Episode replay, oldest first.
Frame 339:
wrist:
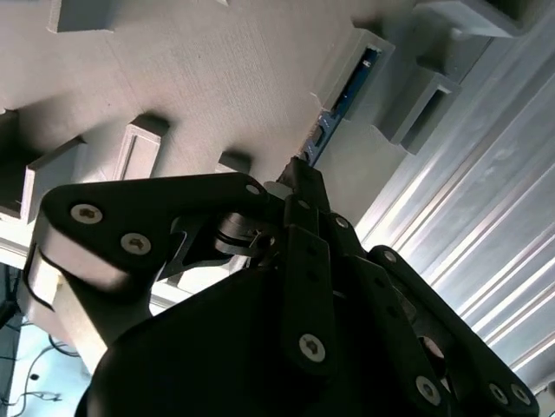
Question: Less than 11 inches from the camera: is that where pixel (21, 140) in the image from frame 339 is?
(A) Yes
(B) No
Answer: A

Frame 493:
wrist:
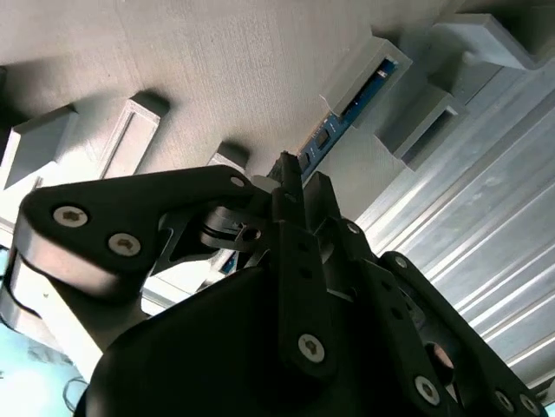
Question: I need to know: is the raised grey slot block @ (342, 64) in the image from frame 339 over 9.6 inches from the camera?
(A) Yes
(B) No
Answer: B

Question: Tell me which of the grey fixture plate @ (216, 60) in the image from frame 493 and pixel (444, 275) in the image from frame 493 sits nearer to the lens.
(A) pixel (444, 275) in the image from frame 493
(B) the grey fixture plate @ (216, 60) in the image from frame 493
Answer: B

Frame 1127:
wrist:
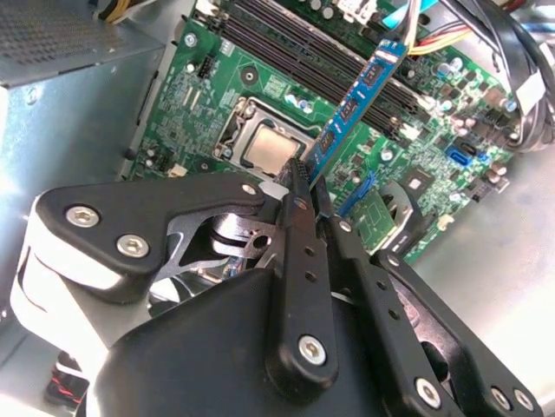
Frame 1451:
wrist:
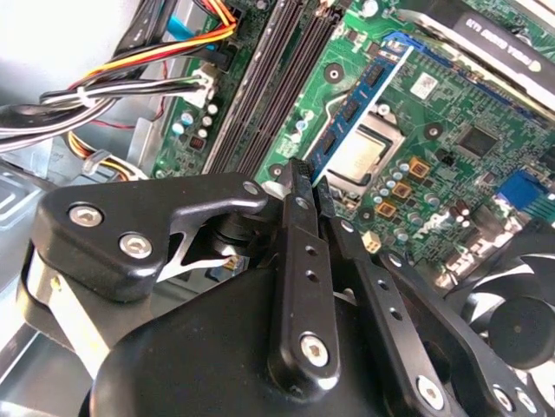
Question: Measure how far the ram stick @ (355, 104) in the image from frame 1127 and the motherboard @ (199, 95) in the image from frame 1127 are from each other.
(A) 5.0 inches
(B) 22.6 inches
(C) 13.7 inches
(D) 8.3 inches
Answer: A

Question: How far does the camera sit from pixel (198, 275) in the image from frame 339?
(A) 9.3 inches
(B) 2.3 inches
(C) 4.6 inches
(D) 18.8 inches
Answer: A

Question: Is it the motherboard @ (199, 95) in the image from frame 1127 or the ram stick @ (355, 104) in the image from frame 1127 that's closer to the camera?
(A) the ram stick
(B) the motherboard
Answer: A

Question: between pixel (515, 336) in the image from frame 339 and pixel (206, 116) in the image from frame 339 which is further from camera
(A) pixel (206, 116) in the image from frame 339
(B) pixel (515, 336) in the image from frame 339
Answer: B

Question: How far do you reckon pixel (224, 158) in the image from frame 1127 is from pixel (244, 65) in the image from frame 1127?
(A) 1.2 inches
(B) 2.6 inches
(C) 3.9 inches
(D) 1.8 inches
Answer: B

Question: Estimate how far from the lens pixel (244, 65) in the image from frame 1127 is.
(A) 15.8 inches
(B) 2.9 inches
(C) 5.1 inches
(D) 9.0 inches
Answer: D

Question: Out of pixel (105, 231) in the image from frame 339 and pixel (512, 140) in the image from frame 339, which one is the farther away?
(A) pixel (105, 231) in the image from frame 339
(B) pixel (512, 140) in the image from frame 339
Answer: B

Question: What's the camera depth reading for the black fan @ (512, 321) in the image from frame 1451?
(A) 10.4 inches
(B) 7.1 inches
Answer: B

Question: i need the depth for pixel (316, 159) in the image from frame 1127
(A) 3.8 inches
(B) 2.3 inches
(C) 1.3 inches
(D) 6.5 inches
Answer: D

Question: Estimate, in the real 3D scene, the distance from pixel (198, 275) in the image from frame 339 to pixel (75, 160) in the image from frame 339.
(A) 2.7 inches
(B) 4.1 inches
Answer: B

